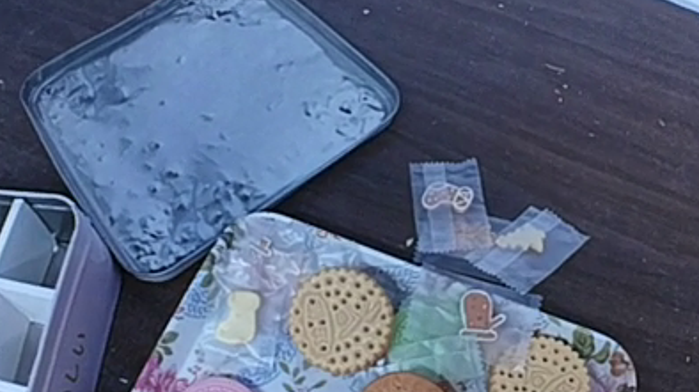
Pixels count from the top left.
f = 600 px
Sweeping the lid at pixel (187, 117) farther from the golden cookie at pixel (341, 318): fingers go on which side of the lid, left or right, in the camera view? Right
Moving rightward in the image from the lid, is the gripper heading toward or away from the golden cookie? Toward
